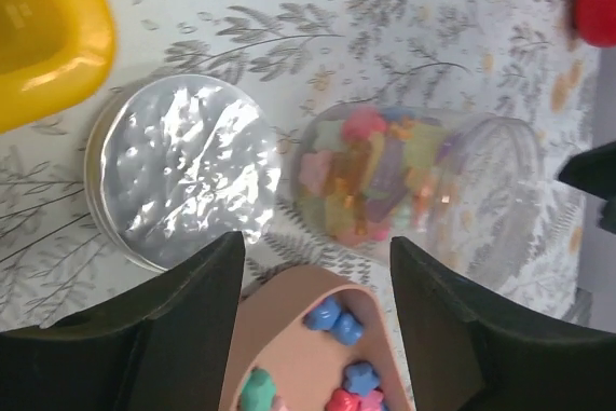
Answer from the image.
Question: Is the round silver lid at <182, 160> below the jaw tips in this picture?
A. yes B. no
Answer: B

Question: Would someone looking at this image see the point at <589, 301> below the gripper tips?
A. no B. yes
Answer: B

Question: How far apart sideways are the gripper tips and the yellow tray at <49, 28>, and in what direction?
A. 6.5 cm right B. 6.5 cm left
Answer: B

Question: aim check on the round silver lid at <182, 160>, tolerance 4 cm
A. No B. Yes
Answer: A

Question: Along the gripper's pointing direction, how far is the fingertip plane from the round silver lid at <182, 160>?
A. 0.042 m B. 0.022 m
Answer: A

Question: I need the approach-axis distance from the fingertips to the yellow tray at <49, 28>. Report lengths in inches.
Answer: 0.6 in

